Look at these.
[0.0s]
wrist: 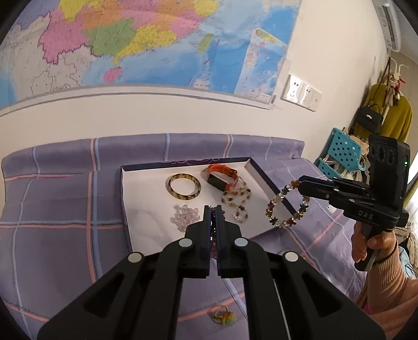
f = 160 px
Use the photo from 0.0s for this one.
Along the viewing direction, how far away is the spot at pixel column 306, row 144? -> 68.5 cm.
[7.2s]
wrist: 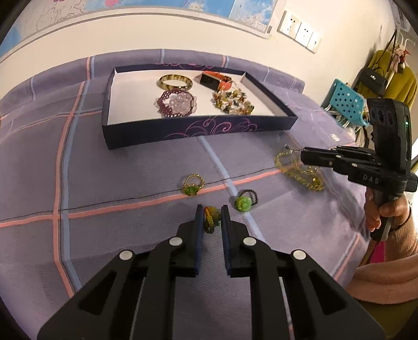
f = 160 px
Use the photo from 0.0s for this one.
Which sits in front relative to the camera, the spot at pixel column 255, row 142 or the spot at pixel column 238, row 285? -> The spot at pixel column 238, row 285.
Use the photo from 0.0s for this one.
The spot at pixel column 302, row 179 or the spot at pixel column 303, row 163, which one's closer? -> The spot at pixel column 302, row 179.
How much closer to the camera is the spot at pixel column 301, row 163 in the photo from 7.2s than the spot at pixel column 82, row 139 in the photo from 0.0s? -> 4.7 cm.
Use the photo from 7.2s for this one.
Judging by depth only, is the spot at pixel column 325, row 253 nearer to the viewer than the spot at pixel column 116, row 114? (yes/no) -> Yes.
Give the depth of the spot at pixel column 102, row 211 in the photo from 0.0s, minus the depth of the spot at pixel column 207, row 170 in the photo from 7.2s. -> 4.7 cm.
